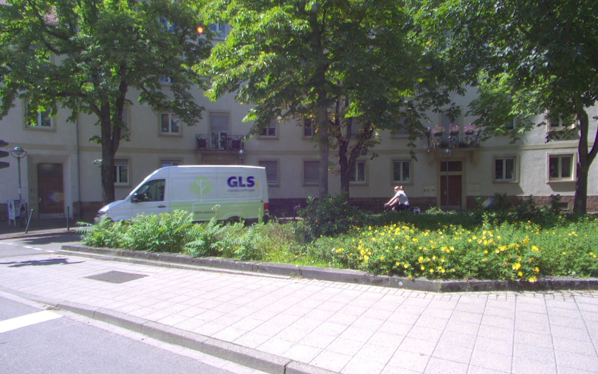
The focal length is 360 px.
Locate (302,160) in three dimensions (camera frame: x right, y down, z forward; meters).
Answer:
(0.22, -1.68, 24.29)

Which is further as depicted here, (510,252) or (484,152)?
(484,152)

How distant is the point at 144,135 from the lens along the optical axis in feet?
71.7

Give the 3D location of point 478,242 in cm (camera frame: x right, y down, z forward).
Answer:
(269, 80, 542)

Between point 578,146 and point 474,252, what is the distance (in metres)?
22.2

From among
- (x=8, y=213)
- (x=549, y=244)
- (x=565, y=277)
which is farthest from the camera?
(x=8, y=213)

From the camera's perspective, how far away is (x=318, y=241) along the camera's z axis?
7082 mm

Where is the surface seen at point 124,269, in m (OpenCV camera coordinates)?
(-3.70, 1.67, 7.48)

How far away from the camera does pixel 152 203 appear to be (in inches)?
467

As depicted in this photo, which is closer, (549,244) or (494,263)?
(494,263)

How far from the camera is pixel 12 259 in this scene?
357 inches

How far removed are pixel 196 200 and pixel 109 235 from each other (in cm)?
327

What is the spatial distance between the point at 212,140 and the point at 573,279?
20129 millimetres

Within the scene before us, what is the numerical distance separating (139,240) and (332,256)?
4973 mm

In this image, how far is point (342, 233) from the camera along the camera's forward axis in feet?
24.9

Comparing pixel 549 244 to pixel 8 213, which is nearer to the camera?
pixel 549 244

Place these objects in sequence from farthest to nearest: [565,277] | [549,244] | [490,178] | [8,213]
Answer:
[490,178] → [8,213] → [549,244] → [565,277]

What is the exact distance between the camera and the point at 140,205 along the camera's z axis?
38.7 feet

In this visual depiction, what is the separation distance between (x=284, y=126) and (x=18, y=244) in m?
16.1

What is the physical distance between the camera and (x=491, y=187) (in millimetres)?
23401

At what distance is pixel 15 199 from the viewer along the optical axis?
1882 cm

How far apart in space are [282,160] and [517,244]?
19.6m

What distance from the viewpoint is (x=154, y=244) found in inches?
333
